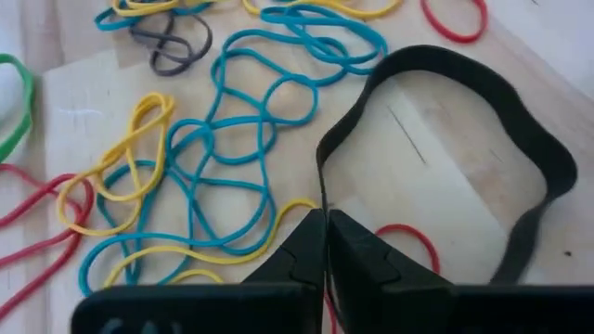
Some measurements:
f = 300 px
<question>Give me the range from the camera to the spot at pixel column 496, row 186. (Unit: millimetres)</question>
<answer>125 millimetres.</answer>
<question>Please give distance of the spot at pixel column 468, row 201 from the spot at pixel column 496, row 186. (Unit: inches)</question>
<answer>0.6 inches.</answer>
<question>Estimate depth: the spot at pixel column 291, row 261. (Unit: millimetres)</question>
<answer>67 millimetres.</answer>
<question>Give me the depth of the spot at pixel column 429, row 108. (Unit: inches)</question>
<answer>5.7 inches.</answer>
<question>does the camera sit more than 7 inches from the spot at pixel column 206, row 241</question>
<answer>Nope.</answer>
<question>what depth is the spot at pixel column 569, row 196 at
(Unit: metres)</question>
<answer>0.121 metres.</answer>
